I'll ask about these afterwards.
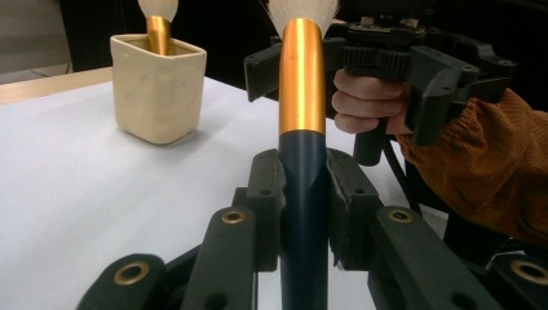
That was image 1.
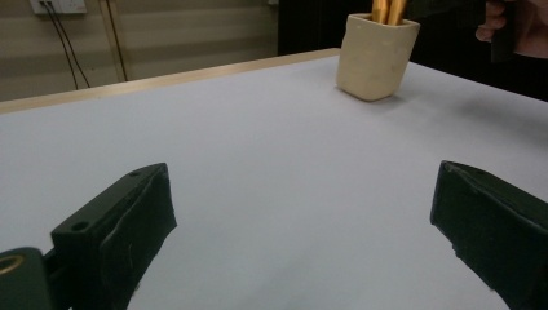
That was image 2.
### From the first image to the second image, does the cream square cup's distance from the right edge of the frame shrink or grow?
Shrink

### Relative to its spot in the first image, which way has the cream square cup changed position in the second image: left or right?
Right

